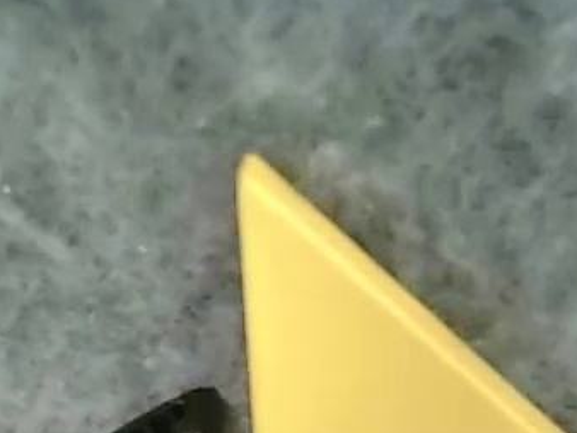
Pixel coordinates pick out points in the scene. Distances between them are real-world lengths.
(1) What is the distance between the spot at (16, 200) and the spot at (337, 77), measured point to point?
Solution: 4.5 centimeters
(2) Compute the depth of the spot at (528, 154) in camera coordinates.
Solution: 9.5 centimeters
(3) What depth does the camera see the spot at (16, 200) at?
Solution: 10.1 centimeters
(4) Estimate the distance between the camera and the spot at (337, 77).
Solution: 9.3 centimeters
